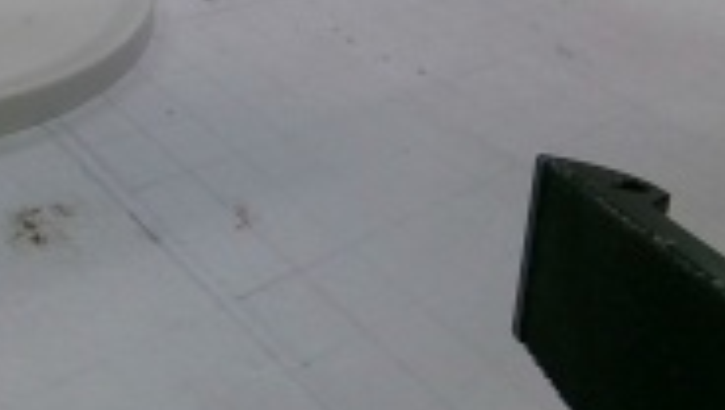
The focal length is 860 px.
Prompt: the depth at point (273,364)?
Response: 196 mm

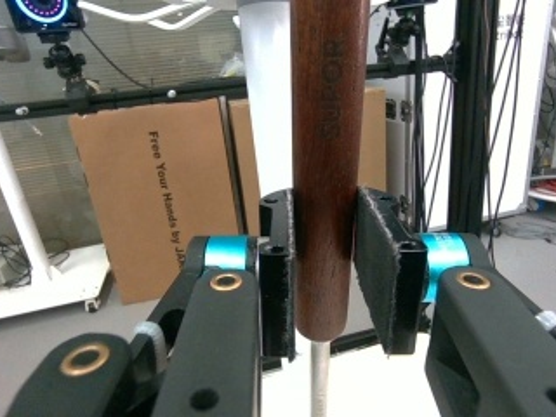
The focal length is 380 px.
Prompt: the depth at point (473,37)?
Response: 1057 mm

